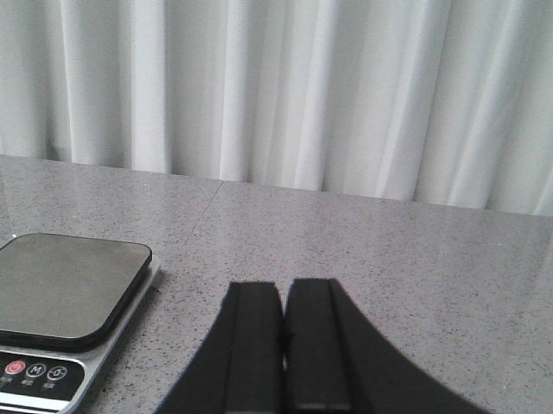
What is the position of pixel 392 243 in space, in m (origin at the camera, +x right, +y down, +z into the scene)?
(0.159, 0.062, 0.568)

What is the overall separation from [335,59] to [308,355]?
635mm

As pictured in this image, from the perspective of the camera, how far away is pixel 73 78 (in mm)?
691

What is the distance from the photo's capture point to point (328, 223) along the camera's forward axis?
60.8cm

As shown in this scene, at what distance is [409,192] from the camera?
2.418ft

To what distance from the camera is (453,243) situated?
0.584m

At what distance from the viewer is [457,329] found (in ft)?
1.352

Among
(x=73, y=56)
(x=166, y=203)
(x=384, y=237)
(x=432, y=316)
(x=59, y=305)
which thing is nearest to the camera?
(x=59, y=305)

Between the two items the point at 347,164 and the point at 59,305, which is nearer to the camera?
the point at 59,305

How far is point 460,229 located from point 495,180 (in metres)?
0.161

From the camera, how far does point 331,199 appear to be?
2.291 ft

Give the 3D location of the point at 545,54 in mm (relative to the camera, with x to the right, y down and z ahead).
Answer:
(408, -214, 644)

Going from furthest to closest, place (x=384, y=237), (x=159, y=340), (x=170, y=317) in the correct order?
1. (x=384, y=237)
2. (x=170, y=317)
3. (x=159, y=340)

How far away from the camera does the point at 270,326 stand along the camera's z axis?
0.087 m

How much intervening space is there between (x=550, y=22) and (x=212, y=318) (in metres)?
0.636

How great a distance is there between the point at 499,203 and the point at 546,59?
239 mm

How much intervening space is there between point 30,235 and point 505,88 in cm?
66.5

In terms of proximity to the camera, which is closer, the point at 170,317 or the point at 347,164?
the point at 170,317

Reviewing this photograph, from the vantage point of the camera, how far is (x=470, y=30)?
0.639 meters

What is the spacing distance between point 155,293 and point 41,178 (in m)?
0.372

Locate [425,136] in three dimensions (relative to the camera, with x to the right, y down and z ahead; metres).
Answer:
(0.254, -0.101, 0.714)

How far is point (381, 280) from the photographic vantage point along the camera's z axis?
48.1 centimetres

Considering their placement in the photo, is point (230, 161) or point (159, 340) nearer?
point (159, 340)
